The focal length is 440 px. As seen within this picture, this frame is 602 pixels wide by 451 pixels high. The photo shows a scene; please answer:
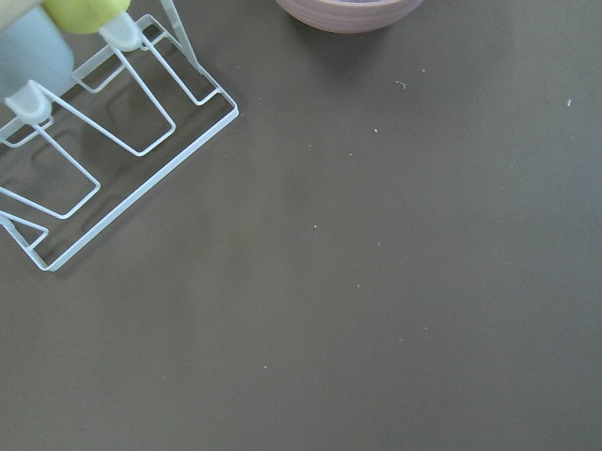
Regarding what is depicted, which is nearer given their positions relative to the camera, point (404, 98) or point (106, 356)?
point (106, 356)

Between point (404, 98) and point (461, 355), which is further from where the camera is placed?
point (404, 98)

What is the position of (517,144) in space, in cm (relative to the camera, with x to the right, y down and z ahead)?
(20.8, -8.1, 42.1)

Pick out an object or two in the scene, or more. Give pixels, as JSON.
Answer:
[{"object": "white wire rack", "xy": [141, 192]}]

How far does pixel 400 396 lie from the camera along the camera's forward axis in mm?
382

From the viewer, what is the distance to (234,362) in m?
0.384

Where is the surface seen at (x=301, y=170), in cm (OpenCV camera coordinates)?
(0.0, -5.4, 41.3)

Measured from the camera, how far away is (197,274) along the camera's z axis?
0.395 meters

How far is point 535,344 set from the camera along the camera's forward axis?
391 millimetres

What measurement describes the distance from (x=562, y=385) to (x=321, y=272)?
0.770ft

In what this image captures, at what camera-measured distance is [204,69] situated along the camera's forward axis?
1.362 ft

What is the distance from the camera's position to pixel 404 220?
407mm

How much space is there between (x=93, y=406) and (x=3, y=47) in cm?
28.7

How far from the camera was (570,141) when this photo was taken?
42.3cm

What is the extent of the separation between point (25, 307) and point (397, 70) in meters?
0.410

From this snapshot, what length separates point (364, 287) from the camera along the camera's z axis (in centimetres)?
39.6

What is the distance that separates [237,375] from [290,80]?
281mm

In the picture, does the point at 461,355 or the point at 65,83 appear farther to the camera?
the point at 461,355
